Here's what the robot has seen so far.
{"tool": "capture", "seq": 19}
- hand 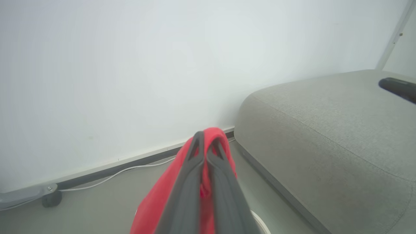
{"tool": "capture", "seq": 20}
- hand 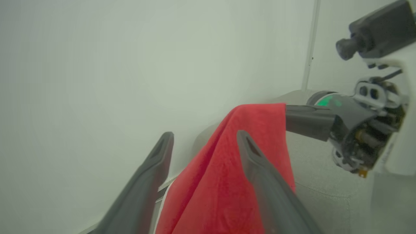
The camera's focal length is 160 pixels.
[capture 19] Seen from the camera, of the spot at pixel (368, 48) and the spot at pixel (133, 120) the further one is the spot at pixel (368, 48).
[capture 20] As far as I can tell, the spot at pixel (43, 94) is forty centimetres from the camera.
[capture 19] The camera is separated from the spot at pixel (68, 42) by forty-one centimetres.
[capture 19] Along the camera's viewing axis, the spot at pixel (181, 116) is seventy-two centimetres out.
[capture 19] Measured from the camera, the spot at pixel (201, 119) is seventy-nine centimetres away.
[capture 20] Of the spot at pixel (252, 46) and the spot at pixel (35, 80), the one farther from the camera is the spot at pixel (252, 46).
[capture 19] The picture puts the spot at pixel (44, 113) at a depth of forty-seven centimetres.
